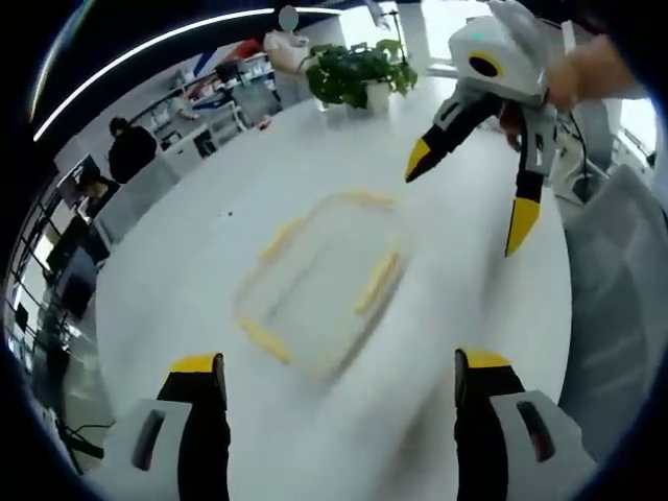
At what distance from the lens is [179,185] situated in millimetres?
692

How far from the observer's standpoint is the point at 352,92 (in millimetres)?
574

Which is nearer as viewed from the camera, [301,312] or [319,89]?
[301,312]

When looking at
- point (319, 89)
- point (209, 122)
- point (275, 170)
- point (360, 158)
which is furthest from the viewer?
point (209, 122)

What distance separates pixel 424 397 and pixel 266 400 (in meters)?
0.15

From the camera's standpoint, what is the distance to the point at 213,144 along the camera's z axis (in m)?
2.27

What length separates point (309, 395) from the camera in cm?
18.0

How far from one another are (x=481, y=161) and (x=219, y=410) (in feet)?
1.72

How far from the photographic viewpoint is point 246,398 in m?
0.18

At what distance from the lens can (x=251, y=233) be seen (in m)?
0.35

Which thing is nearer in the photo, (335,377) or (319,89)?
(335,377)

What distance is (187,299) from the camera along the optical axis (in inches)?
11.42

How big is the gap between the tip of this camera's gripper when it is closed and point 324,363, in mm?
96

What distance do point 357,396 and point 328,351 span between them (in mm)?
55

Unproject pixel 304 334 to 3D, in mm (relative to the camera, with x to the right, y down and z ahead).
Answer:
(-38, 88, 224)

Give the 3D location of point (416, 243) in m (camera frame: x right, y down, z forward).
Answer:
(0.098, -0.010, 0.270)

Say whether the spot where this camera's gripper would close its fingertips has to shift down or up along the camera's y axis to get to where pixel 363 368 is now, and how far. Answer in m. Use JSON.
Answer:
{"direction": "down", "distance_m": 0.060}

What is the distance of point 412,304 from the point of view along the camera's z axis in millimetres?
221

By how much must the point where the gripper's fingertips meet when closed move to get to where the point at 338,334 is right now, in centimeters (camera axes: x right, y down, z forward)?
(0.2, 3.4, 9.2)

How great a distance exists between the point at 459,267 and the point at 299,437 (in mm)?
252

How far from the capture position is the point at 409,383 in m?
0.17

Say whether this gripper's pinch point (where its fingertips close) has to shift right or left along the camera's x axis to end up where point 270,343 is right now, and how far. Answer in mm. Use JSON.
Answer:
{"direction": "left", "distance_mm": 49}

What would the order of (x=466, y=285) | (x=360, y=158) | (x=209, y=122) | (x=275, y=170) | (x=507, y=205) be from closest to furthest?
(x=466, y=285) → (x=507, y=205) → (x=360, y=158) → (x=275, y=170) → (x=209, y=122)

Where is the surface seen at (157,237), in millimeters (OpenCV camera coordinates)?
(-508, -39, 462)

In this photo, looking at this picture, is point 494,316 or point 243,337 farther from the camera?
point 243,337

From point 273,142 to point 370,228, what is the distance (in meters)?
0.55

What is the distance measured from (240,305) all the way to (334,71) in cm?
66.0
